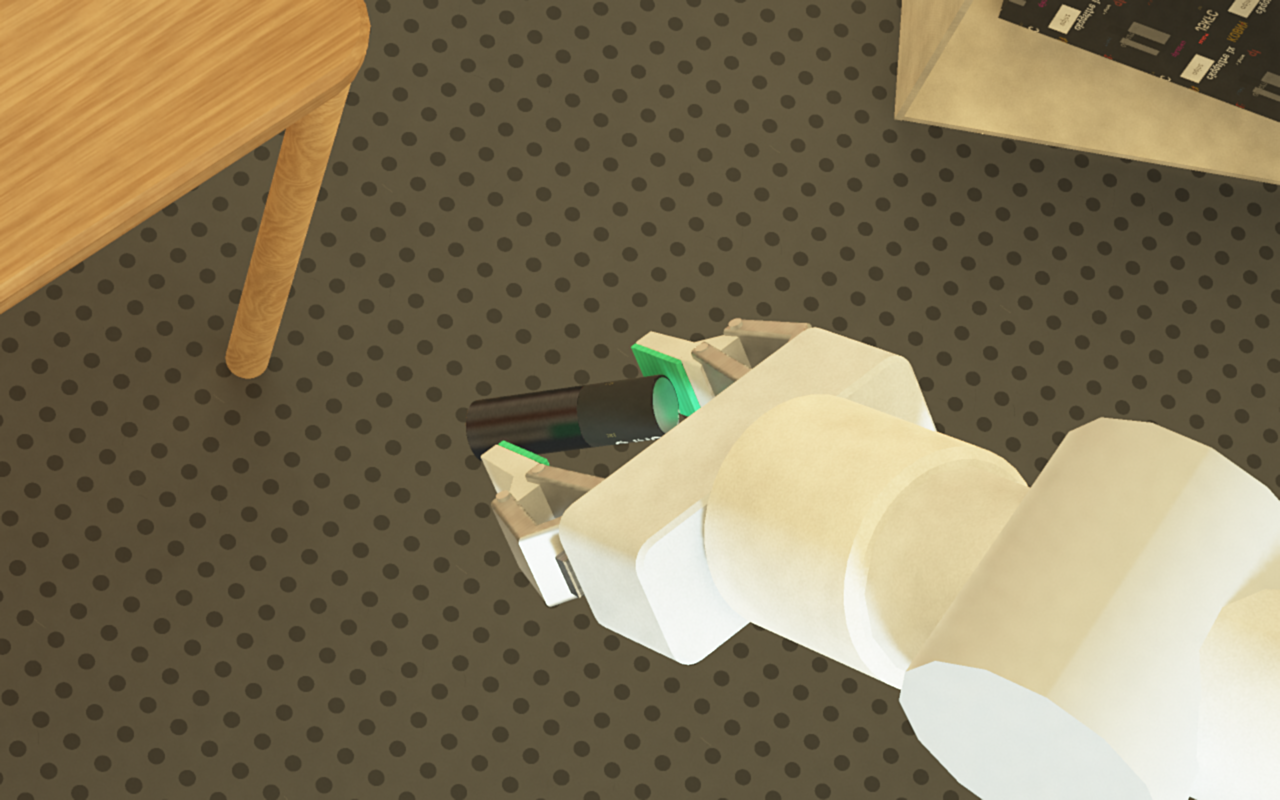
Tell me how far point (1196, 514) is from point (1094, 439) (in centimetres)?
4.0

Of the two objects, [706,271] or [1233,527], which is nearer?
[1233,527]

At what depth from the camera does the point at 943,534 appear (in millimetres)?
1097

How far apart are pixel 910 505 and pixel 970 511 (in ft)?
0.070

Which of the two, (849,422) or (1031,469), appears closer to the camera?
(849,422)

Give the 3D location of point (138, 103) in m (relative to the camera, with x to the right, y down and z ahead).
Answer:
(-0.268, -0.158, 2.068)

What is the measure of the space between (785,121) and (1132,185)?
0.820ft

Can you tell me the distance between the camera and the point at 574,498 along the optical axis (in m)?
1.226

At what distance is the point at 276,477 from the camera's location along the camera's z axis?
2497mm

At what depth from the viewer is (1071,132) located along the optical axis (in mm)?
2705

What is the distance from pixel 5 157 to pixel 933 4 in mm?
798

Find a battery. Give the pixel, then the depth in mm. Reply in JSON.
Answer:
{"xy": [575, 416], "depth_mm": 1277}

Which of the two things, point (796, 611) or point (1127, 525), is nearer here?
point (1127, 525)

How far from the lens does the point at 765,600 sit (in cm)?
115.4

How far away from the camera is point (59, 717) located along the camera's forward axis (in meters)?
2.409

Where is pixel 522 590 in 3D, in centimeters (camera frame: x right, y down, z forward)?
(-7.6, 12.3, 250.2)

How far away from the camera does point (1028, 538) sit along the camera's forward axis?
1.061 meters

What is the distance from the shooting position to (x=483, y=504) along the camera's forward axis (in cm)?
251.9
